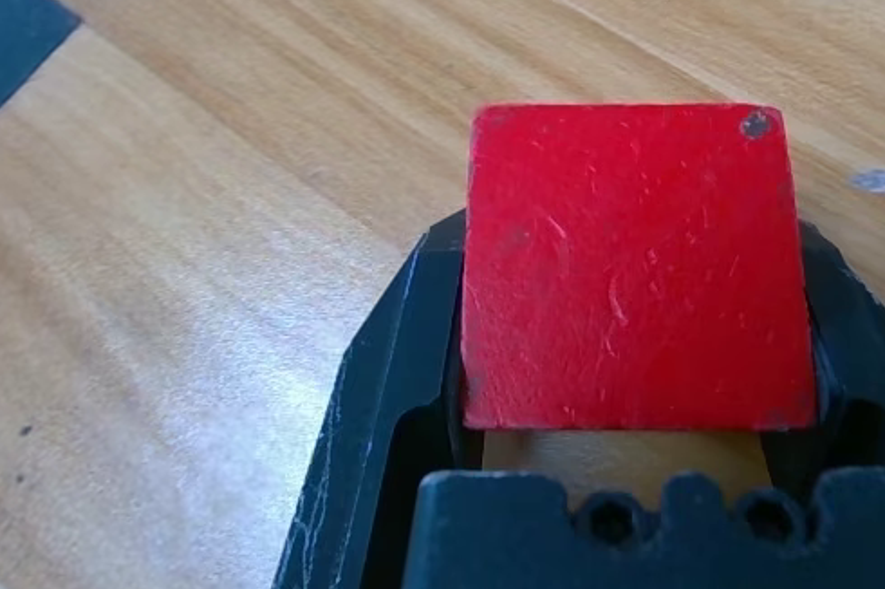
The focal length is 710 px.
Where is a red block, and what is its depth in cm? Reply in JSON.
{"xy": [638, 262], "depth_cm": 9.0}
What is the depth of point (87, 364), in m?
0.13
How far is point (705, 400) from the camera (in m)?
0.08
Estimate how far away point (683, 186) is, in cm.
9.3
